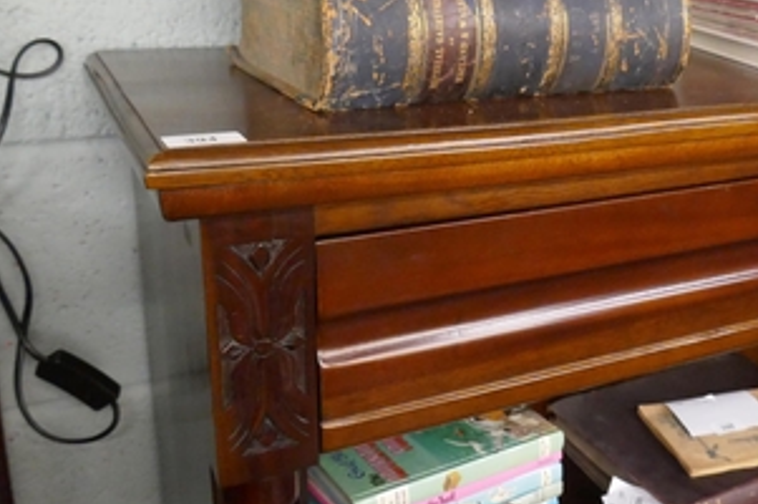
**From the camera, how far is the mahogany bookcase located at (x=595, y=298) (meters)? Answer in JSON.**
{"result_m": 0.976}

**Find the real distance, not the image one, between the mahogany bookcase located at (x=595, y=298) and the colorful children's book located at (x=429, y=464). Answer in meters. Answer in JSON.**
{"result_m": 0.218}

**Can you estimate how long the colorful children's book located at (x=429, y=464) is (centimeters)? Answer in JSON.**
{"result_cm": 20.4}

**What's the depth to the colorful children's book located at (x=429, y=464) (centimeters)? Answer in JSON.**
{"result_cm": 107.2}

